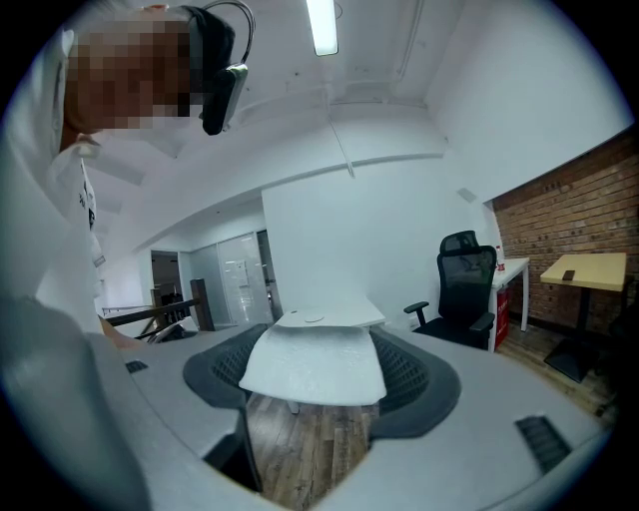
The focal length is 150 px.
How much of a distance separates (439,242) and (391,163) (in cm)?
113.2

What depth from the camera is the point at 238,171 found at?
1.808m

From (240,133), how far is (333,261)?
8.097ft

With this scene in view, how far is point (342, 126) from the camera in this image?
1.651m

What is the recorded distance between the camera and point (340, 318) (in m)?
1.093

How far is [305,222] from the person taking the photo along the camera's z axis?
5.569 ft

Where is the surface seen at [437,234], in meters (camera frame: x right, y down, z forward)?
(1.409, -0.249, 1.513)

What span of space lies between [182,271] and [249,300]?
2721mm

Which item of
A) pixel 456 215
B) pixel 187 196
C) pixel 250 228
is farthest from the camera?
pixel 250 228

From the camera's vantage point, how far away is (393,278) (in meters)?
1.547

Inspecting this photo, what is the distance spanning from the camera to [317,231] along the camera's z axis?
1.675 meters

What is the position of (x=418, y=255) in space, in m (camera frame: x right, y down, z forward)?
(1.131, 0.000, 1.529)

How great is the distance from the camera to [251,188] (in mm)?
1758

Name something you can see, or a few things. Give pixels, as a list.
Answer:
- black office chair (469, 283)

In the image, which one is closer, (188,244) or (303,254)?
(303,254)

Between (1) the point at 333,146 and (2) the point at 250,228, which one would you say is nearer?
(1) the point at 333,146

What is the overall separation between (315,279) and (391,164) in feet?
5.610

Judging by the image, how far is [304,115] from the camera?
1.732m
